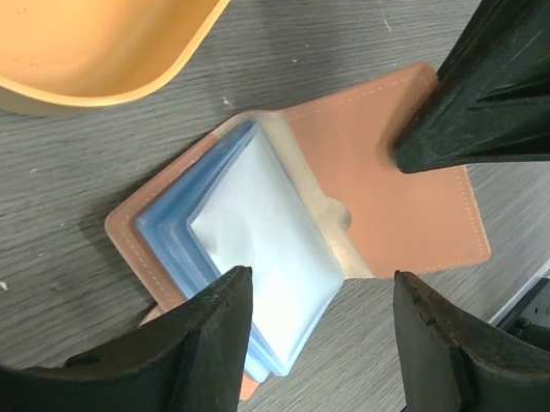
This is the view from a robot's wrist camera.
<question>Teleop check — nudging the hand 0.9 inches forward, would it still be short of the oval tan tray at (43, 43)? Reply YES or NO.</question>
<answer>YES.</answer>
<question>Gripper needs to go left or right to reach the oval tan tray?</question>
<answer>Left.</answer>
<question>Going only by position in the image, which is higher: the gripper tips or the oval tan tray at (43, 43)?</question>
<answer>The oval tan tray at (43, 43).</answer>
